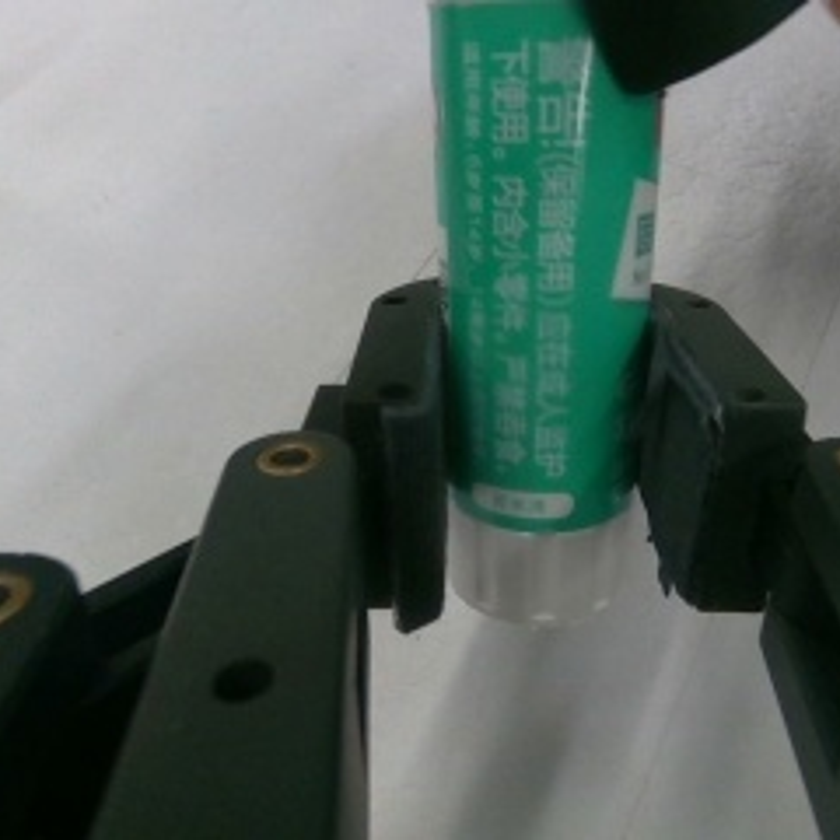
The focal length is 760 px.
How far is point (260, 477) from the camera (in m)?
0.070
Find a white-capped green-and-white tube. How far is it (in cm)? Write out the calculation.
Position in the image: (544, 155)
Opposite edges: (449, 313), (645, 306)
Size in pixels = √((645 - 449)² + (313 - 306)²) = 196 px
Real size ≈ 2.3 cm
Depth = focal length · real size / size in pixels = 760 · 2.3 / 196 = 8.9 cm
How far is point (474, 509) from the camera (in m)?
0.097
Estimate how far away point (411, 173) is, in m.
0.204
